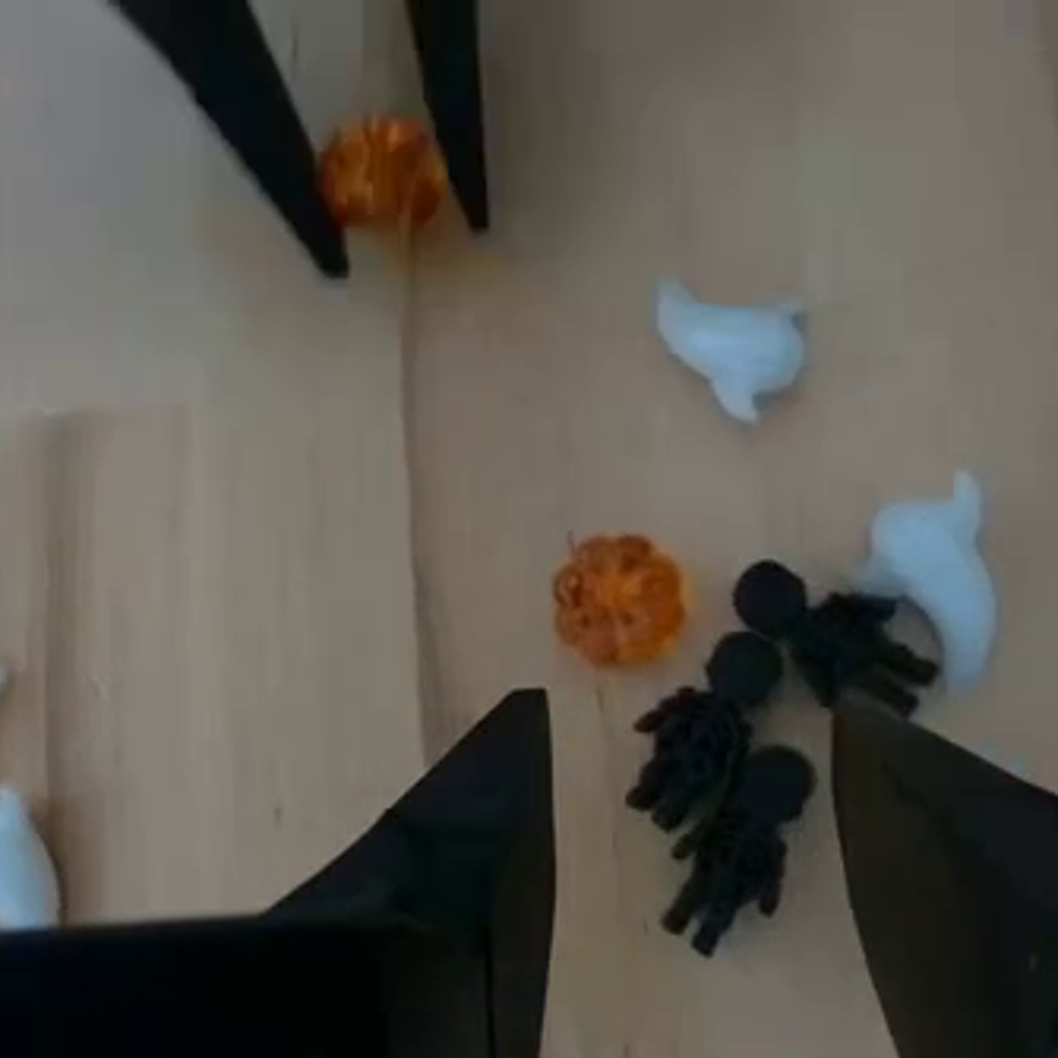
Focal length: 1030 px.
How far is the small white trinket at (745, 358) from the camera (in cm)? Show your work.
Physical size ~ 2.4 cm
Edges: (666, 344), (800, 368)
Size in pixels = sqrt((800 - 666)**2 + (368 - 344)**2) = 136 px
Distance = focal length * physical size / size in pixels = 1030 * 2.4 / 136 = 18.2 cm
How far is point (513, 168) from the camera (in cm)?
19.9
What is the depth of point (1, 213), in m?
0.22
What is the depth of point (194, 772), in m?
0.19
